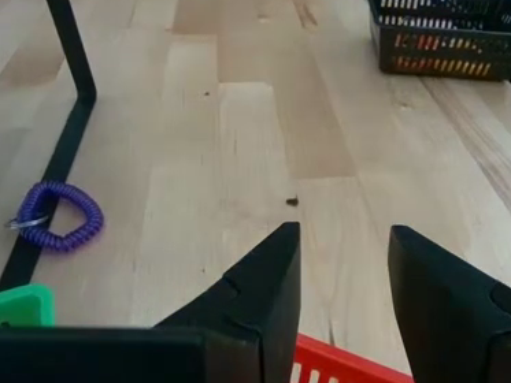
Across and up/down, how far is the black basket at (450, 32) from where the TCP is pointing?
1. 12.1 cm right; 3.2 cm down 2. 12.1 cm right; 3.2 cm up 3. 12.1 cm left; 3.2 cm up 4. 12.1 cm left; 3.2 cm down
2.
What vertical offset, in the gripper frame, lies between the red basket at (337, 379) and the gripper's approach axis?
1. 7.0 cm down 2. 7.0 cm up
1.
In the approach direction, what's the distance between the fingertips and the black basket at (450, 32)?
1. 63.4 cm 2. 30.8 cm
2.
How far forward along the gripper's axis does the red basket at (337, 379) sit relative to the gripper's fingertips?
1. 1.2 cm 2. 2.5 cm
2.
